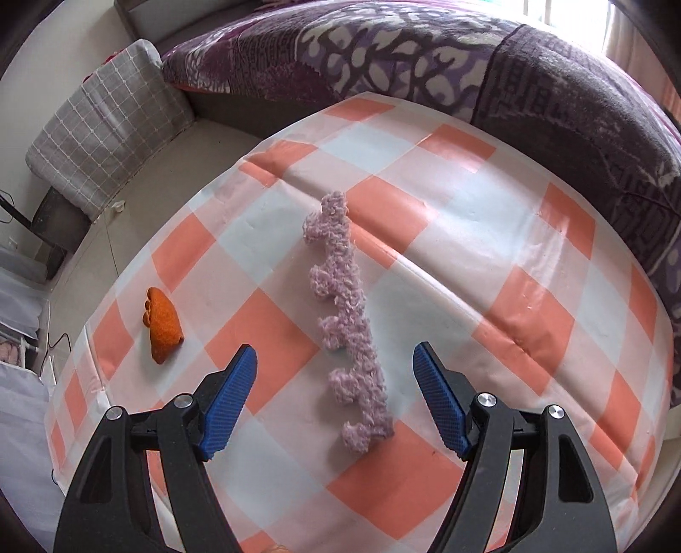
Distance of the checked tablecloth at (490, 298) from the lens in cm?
12.3 cm.
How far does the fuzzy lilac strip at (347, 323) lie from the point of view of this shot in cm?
13.0 cm.
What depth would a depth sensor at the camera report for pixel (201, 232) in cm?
18.7 cm.
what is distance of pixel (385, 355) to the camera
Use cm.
12.9 cm.
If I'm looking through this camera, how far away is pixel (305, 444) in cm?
11.9 cm.
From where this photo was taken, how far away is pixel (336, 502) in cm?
10.3 cm.
